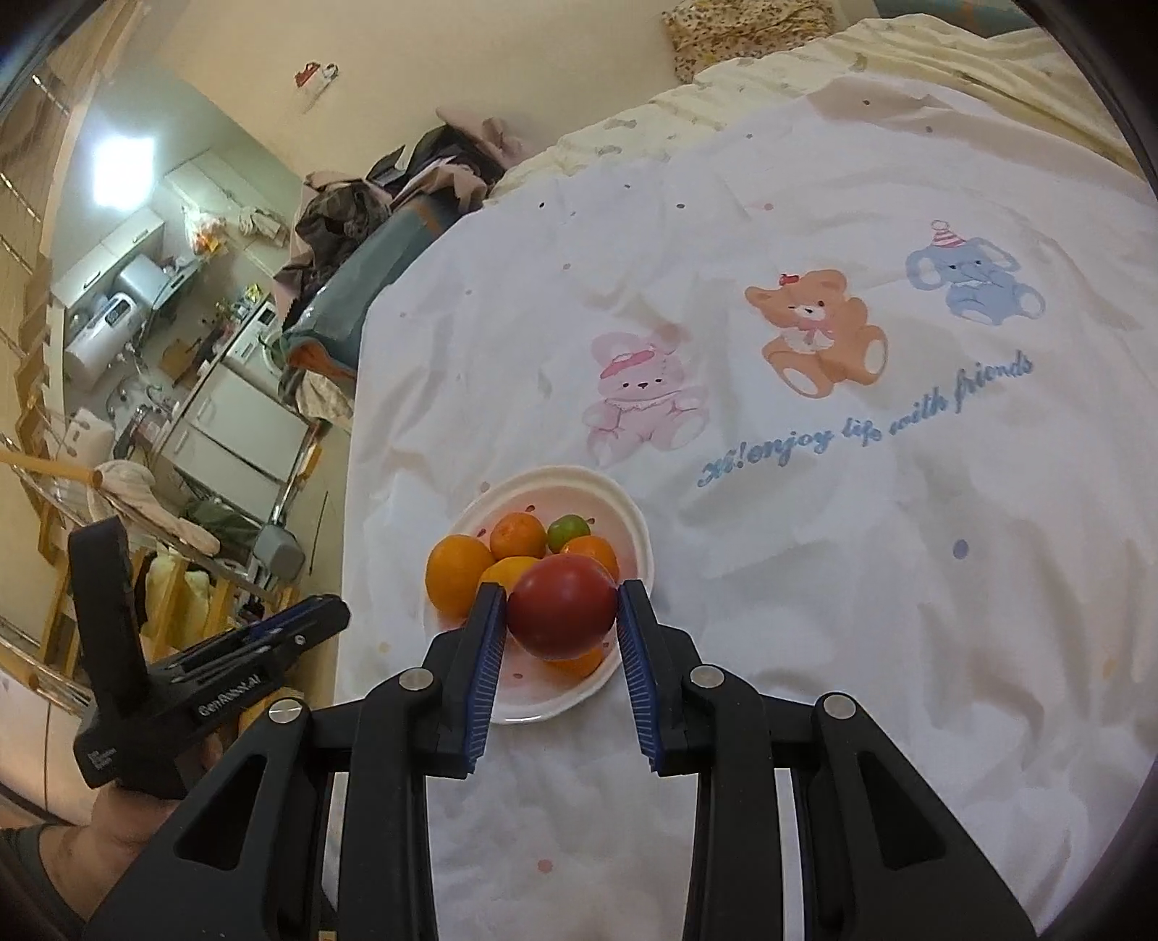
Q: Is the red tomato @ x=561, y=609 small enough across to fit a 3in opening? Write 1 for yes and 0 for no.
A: 1
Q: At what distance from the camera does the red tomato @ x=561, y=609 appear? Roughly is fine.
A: 12cm
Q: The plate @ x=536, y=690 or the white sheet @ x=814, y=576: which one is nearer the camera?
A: the white sheet
